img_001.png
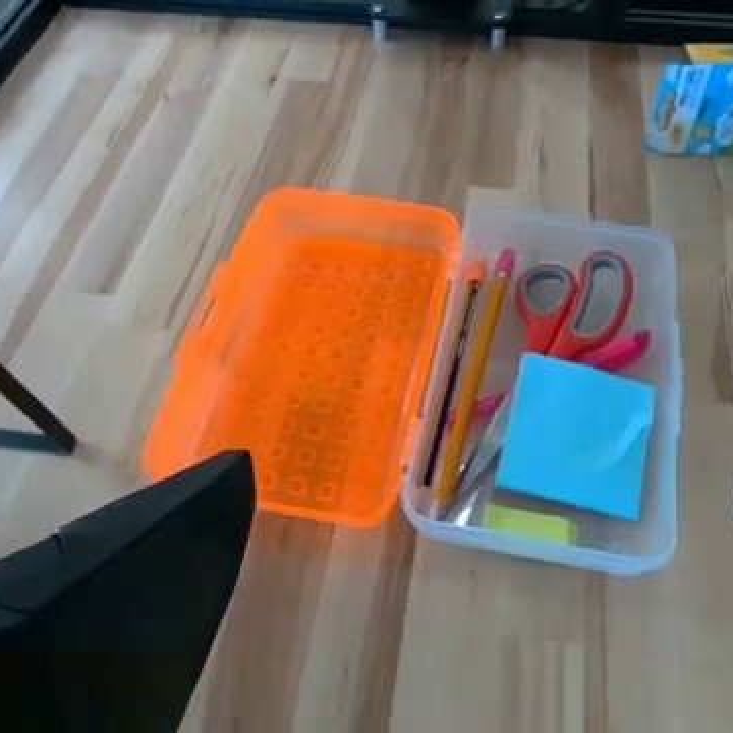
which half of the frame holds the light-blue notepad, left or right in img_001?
right
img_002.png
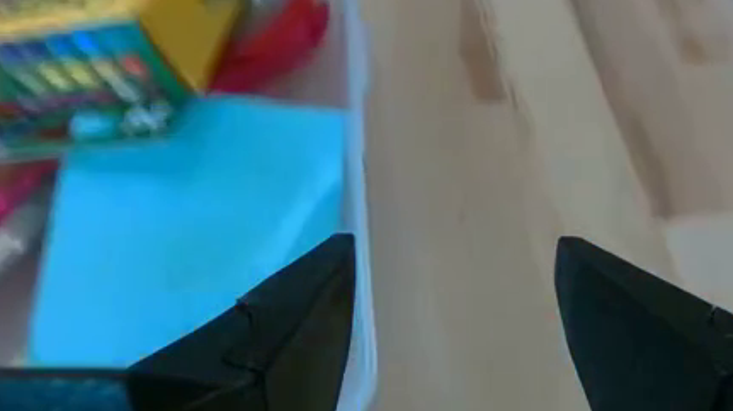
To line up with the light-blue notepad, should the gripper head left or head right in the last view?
left
